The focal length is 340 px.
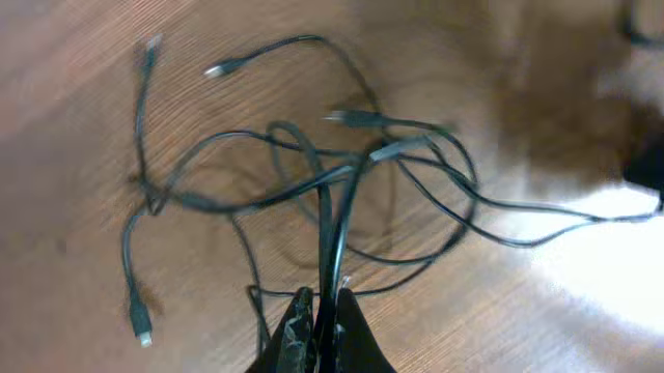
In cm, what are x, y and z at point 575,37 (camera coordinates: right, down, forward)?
(19.7, -12.2, 27.1)

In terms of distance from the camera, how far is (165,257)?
271mm

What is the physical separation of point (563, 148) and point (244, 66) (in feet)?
0.878

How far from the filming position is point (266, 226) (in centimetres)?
27.1

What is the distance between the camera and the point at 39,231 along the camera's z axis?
268mm

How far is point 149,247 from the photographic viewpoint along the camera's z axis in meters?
0.270

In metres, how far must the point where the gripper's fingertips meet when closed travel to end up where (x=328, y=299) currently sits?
0.011

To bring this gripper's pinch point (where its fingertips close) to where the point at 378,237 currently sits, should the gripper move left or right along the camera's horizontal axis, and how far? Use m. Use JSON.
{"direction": "right", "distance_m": 0.037}

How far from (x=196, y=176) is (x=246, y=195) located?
4.2cm

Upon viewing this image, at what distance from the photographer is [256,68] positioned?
267mm

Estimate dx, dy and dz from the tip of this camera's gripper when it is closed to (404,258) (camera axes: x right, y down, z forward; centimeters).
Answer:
(5.9, 2.4, 17.9)

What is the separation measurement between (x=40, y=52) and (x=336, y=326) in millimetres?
331

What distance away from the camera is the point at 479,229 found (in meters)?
0.274

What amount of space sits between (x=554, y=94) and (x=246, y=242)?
278 millimetres

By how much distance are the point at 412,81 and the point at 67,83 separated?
0.274 metres

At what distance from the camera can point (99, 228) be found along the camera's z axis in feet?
0.882

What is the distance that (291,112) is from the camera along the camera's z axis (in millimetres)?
269

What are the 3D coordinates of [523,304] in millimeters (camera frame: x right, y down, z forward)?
(158, 97, 277)

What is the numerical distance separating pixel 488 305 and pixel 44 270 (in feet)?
1.189

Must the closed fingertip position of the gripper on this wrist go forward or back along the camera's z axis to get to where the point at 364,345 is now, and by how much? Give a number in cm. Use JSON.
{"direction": "back", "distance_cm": 3.2}

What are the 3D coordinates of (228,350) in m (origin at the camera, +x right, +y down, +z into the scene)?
(-0.085, 0.134, 0.274)

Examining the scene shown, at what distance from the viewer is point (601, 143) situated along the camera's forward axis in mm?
274
